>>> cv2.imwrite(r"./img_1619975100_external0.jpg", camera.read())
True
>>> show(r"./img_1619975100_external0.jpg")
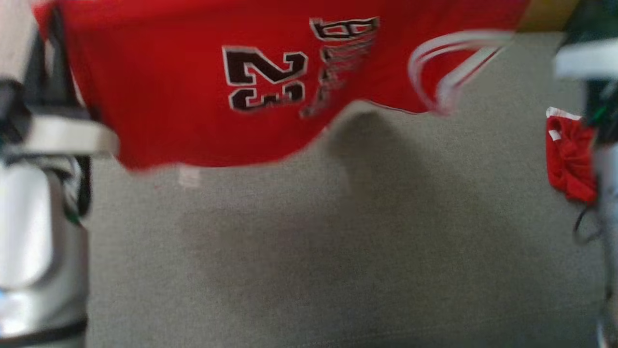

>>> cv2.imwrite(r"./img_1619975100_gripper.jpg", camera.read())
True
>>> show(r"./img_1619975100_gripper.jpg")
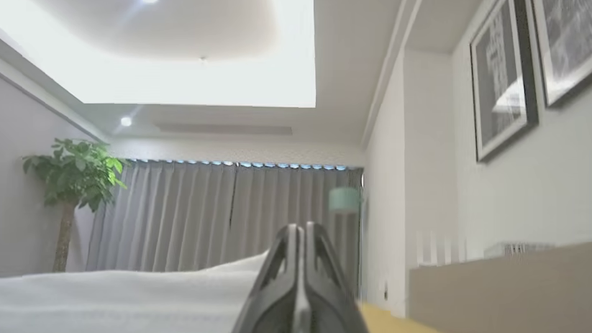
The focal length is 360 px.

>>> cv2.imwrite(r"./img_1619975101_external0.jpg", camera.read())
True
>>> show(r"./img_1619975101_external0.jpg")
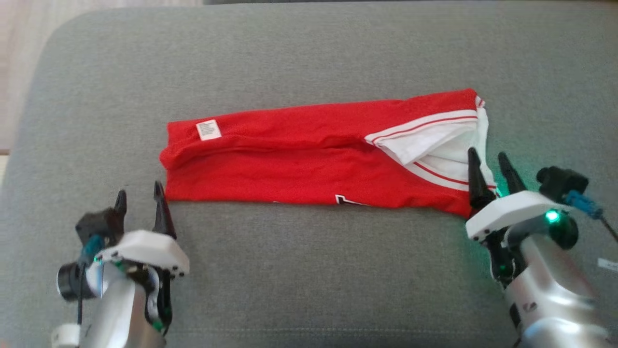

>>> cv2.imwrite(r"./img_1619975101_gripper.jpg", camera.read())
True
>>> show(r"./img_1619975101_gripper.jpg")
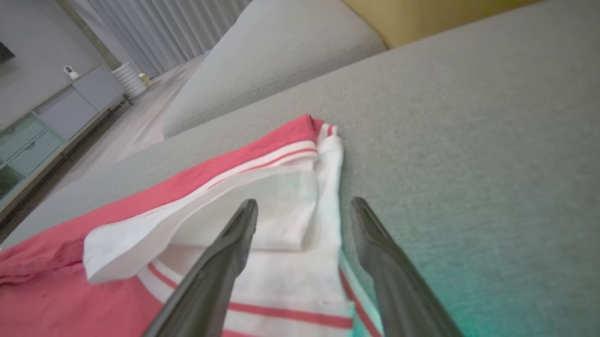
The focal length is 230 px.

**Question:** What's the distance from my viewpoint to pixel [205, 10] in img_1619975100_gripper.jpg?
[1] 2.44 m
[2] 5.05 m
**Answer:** 1

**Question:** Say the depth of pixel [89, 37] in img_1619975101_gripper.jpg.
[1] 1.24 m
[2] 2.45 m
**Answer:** 2

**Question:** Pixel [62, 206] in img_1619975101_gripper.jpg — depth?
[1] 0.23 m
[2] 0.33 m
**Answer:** 2

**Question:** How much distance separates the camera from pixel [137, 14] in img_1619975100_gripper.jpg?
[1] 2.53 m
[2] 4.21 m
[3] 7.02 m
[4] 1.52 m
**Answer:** 1

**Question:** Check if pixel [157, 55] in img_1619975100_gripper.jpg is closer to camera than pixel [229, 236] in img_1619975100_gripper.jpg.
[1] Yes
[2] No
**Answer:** 1

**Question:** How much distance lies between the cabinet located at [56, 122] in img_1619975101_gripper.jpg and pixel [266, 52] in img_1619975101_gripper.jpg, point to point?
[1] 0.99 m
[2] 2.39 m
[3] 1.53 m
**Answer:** 2

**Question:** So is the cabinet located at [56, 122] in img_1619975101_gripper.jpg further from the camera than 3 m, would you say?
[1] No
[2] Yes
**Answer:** 1

